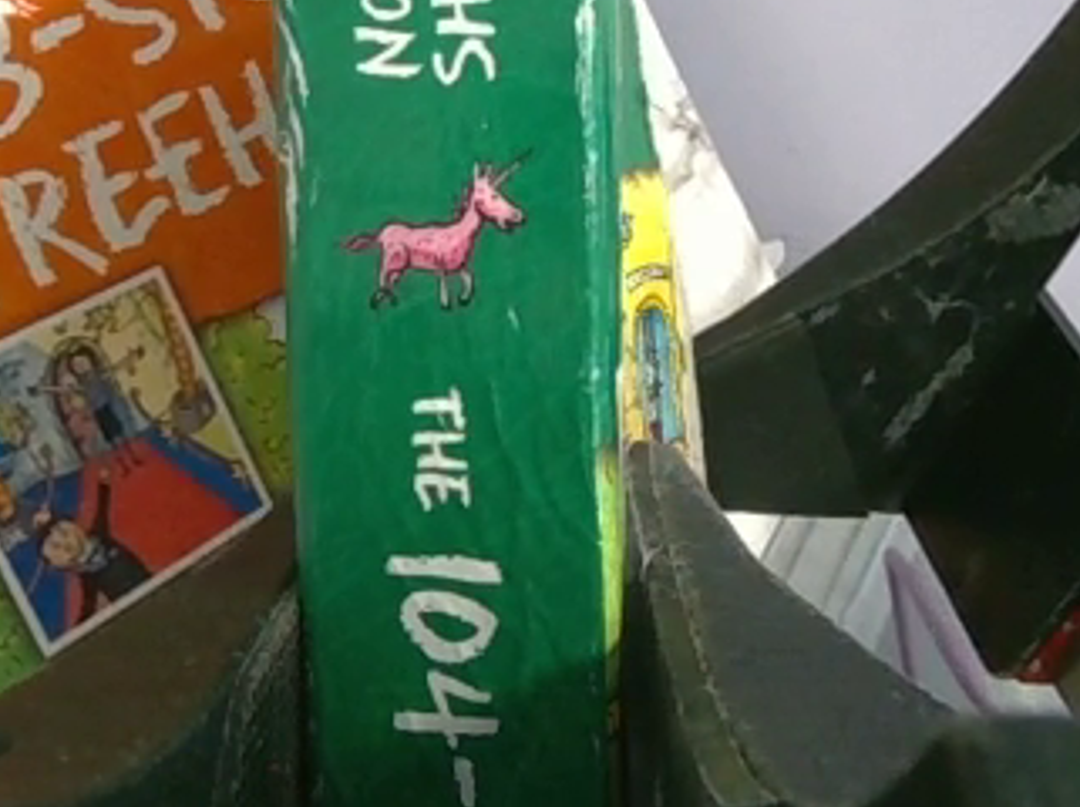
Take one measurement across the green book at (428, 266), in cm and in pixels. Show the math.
Actual size: about 2.3 cm
Opposite edges: (289, 272), (622, 259)
Size in pixels = sqrt((622 - 289)^2 + (272 - 259)^2) = 333 px
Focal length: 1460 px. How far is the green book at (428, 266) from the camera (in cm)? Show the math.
Distance = focal length * actual size / size in pixels = 1460 * 2.3 / 333 = 10.1 cm
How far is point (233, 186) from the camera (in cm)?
20.4
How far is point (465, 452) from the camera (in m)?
0.10
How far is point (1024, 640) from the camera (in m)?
0.23
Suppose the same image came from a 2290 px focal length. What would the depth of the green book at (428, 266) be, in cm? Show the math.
Distance = focal length * actual size / size in pixels = 2290 * 2.3 / 333 = 15.8 cm
